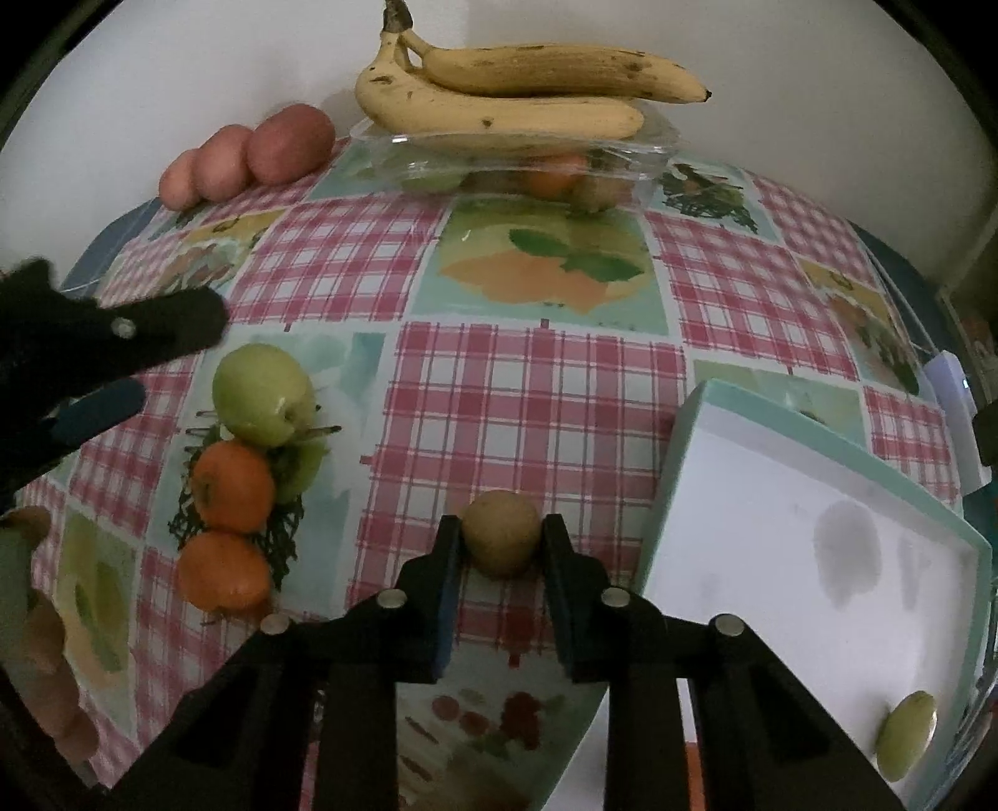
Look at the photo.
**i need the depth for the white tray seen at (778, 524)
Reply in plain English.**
The white tray seen at (778, 524) lies at roughly 12.0 cm from the camera.

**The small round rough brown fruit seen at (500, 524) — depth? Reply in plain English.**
In camera coordinates, the small round rough brown fruit seen at (500, 524) has a depth of 10.9 cm.

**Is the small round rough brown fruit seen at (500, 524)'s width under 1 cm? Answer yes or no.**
No.

